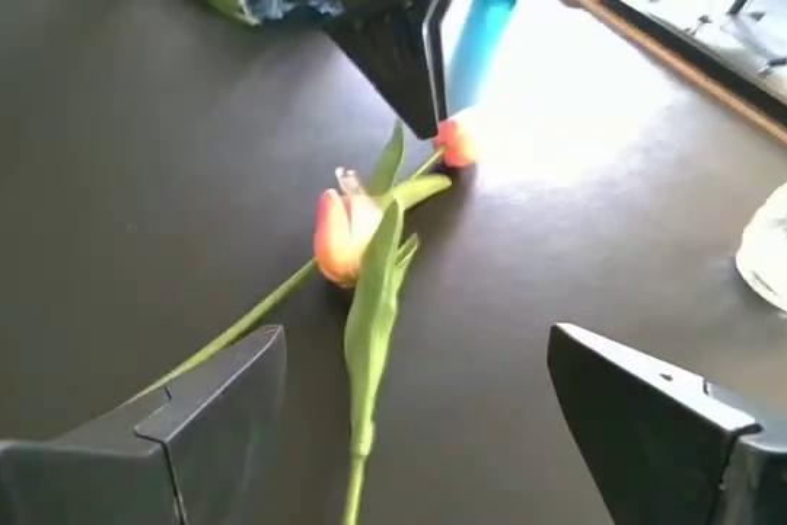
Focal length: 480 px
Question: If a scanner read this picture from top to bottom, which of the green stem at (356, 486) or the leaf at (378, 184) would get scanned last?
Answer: The green stem

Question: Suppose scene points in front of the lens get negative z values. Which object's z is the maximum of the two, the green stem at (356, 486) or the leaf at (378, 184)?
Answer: The green stem

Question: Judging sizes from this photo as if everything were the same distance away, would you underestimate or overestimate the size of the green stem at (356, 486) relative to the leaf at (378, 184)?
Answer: Overestimate

